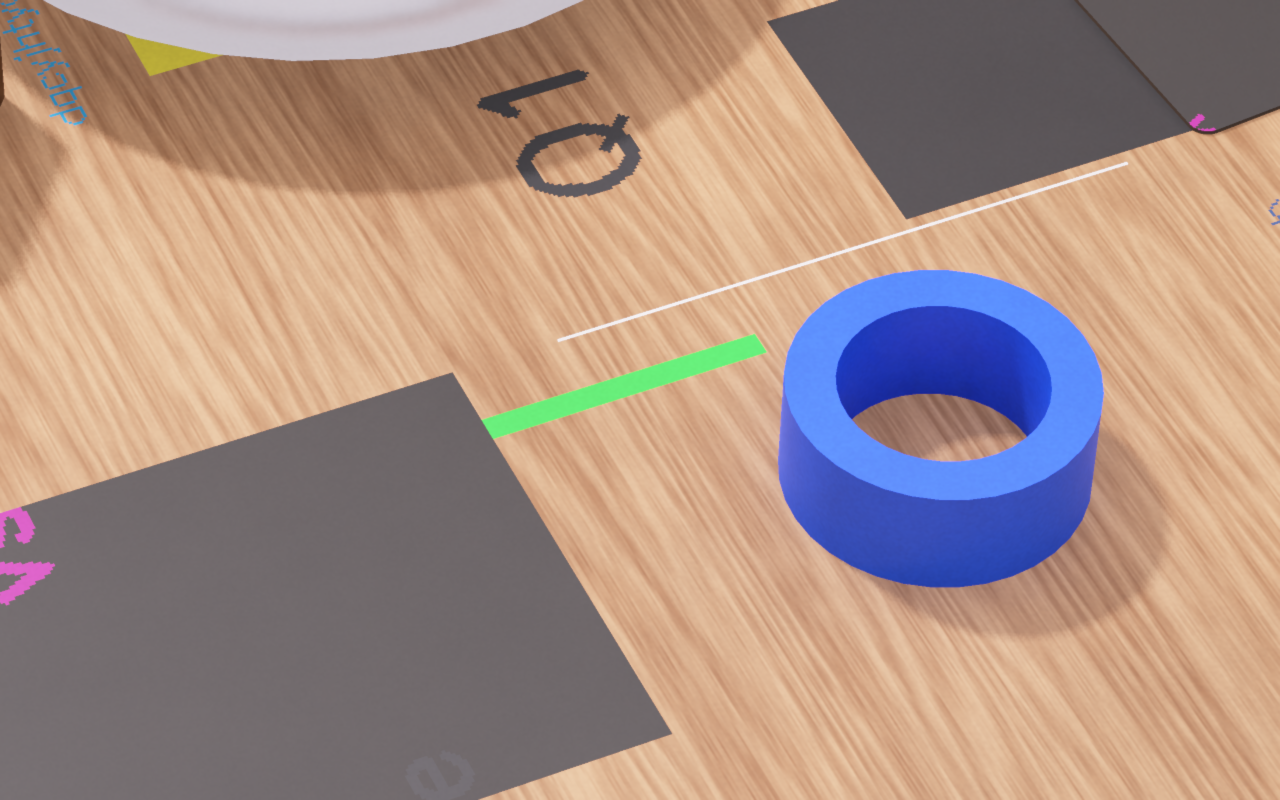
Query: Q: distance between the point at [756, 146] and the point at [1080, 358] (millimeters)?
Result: 81
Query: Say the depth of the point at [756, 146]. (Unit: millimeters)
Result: 867
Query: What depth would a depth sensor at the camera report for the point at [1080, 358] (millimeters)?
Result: 810
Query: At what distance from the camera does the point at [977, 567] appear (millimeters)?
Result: 800
